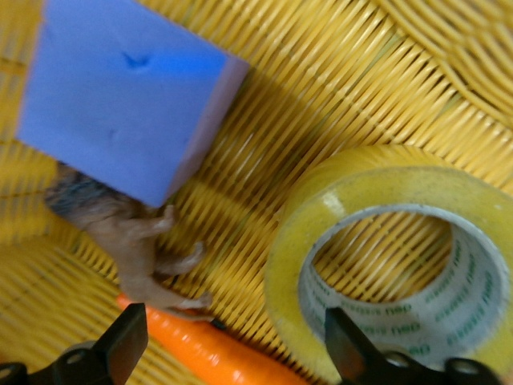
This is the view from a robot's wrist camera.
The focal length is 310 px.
(1) Which side of the photo is the brown toy animal at (136,233) on, right or left?
Solution: Left.
(2) Would the brown toy animal at (136,233) need a longer hook than the blue-purple foam block at (121,96) to pull it in to the camera?
Solution: Yes.
(3) With left and right reversed by mistake, which of the tape at (393,265) or the brown toy animal at (136,233) would be picked as 'the one on the left'?
Solution: The tape.
(4) Someone sharing the camera's viewpoint is told to glance toward the tape at (393,265). With 12 o'clock straight ahead, should they glance nearer 3 o'clock or 9 o'clock?
Solution: 3 o'clock.
(5) If the blue-purple foam block at (121,96) were turned to face toward the orange carrot at (208,349), which way would it face in the image, right or left?
Solution: Right.
(6) If the blue-purple foam block at (121,96) and the tape at (393,265) were slid sideways until both sat on one line of sight from the camera, which would be hidden behind the other, the blue-purple foam block at (121,96) or the tape at (393,265)?
Solution: The tape.
